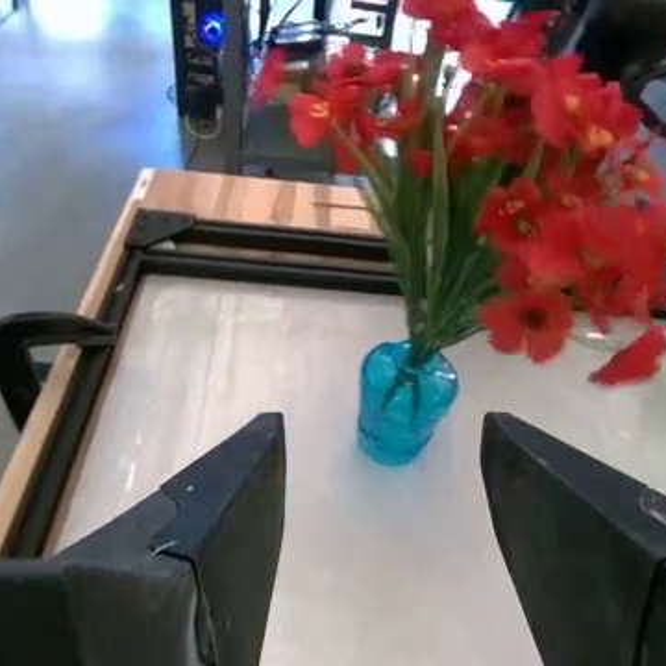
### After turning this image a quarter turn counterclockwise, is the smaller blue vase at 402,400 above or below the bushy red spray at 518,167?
below

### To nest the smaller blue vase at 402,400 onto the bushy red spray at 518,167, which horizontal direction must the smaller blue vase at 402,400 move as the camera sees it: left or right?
right

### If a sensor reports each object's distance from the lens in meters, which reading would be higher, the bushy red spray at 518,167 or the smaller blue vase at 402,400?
the smaller blue vase

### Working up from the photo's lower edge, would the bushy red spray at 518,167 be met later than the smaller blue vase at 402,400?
yes

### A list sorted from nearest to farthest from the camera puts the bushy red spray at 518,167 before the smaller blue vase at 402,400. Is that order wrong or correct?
correct

